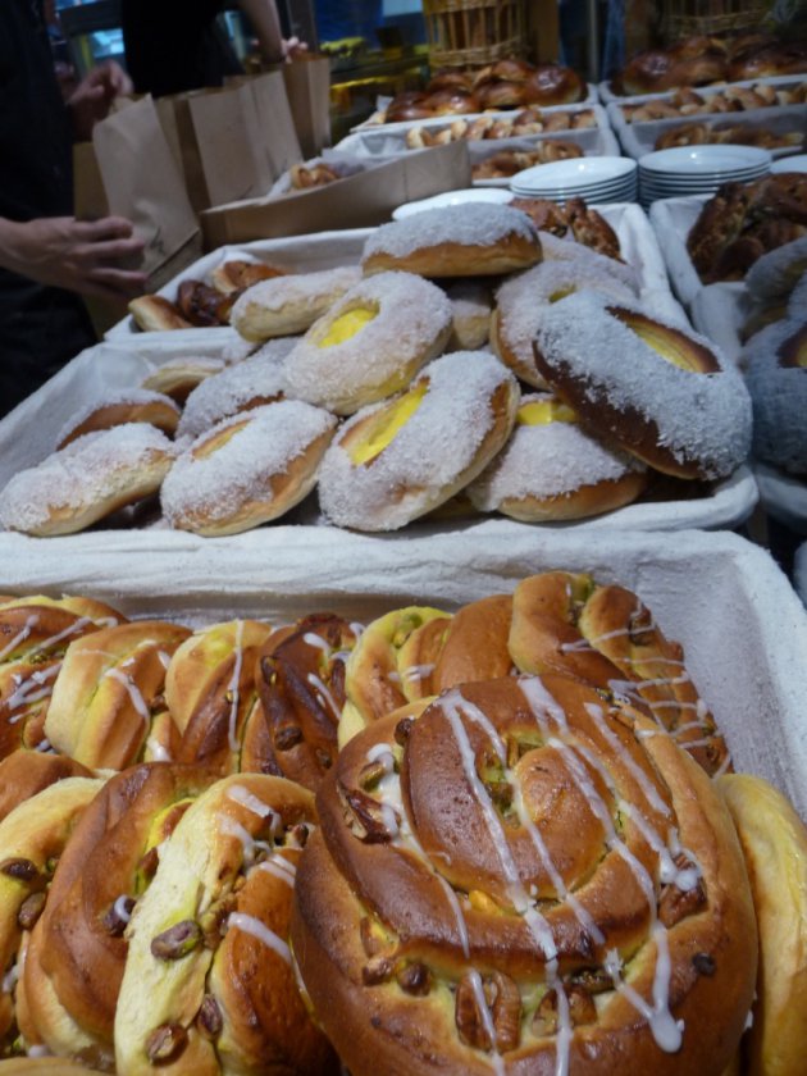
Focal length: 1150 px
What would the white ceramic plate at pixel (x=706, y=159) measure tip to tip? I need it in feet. 0.5
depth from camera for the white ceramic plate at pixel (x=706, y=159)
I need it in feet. 4.7
